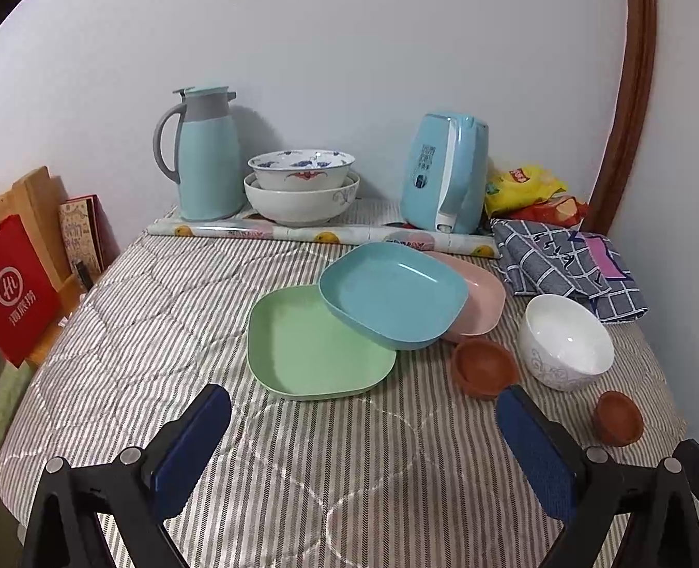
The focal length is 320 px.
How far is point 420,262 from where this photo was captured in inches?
14.57

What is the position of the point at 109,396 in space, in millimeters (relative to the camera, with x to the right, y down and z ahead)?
(-257, 115, 251)

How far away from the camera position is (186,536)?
0.541 feet

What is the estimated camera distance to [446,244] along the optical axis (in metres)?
0.47

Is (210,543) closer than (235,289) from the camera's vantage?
Yes

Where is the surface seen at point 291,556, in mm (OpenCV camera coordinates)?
(-46, 199, 167)

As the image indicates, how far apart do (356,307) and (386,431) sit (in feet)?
0.43

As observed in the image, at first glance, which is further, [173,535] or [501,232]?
[501,232]

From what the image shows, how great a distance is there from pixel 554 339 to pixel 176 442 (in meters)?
0.39

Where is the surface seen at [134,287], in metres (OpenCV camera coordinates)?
(-0.314, 0.002, 0.388)

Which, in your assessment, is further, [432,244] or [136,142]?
[136,142]

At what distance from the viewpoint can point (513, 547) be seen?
16.4cm

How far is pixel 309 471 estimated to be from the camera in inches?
8.86

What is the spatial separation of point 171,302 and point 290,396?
22.5cm

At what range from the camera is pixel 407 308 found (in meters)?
0.33

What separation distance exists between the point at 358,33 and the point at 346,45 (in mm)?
33

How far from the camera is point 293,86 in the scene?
20.16 inches

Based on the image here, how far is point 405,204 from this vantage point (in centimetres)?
53.5

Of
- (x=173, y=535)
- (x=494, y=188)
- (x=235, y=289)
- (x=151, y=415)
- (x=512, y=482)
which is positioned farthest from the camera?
(x=494, y=188)

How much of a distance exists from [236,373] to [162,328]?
12.4 cm

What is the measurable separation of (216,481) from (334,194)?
392 mm

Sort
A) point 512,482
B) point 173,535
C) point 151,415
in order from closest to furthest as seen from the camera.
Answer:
point 173,535 < point 512,482 < point 151,415

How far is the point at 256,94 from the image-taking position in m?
0.52
